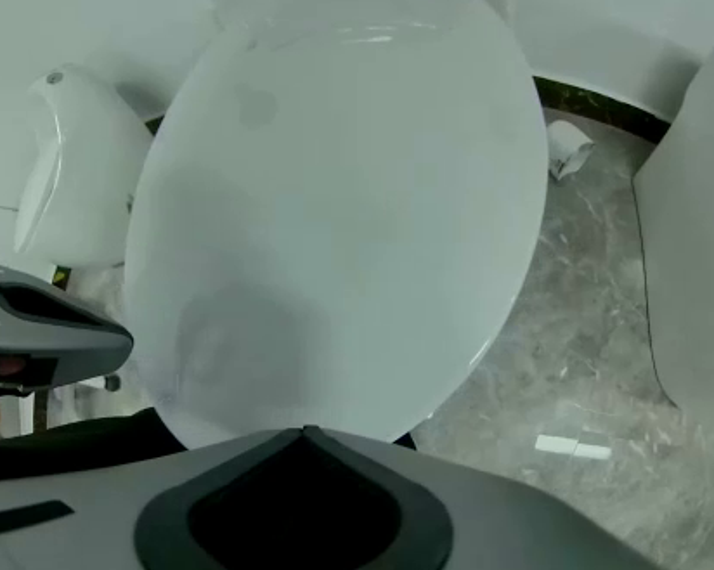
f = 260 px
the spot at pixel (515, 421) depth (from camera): 19.1 in
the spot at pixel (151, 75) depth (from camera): 25.3 in
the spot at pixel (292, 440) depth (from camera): 3.5 in
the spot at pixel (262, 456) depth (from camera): 2.9 in
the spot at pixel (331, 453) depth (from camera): 3.1 in
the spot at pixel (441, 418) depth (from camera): 20.0 in
